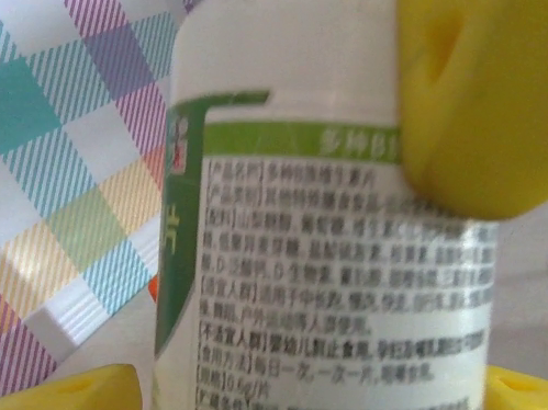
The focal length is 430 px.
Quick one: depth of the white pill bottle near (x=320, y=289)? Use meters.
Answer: Roughly 0.047 m from the viewpoint.
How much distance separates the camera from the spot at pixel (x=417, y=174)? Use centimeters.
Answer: Its depth is about 4.4 cm.
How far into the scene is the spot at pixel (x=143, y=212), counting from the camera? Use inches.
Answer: About 26.3 in from the camera.
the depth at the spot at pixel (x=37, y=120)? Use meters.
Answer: It's roughly 0.551 m from the lens.
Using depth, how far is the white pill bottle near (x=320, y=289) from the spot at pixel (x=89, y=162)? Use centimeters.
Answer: About 61.6 cm.
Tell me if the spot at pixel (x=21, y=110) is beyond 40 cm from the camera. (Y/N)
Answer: Y
